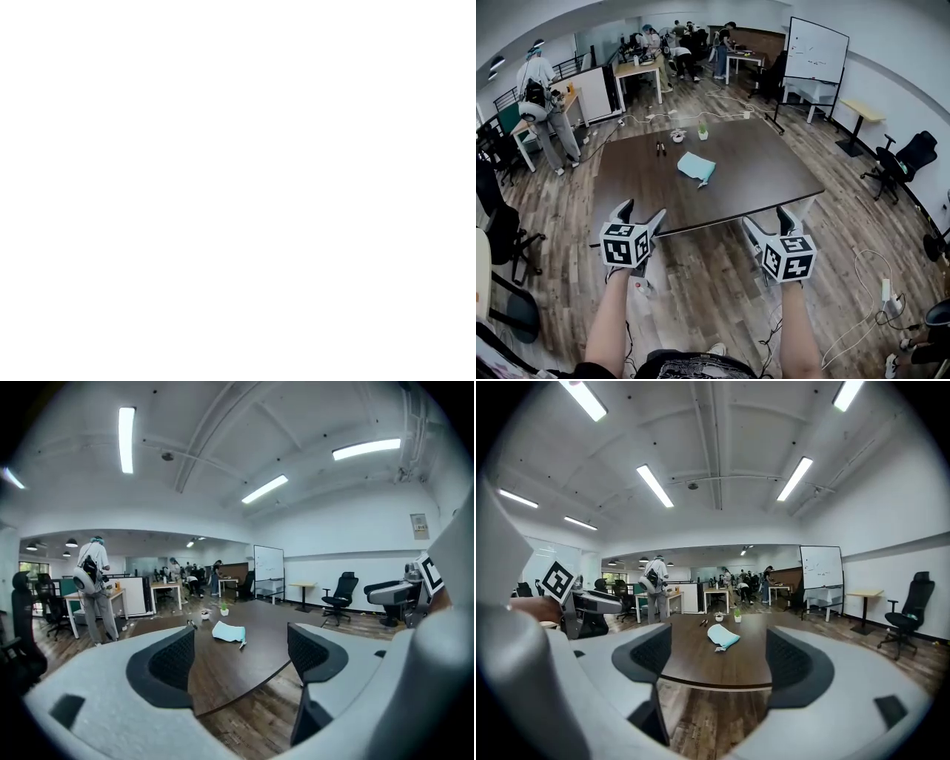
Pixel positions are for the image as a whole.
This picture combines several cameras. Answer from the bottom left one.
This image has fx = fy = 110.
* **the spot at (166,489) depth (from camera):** 2.4 m
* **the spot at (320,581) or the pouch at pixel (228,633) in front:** the pouch at pixel (228,633)
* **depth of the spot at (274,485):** 1.9 m
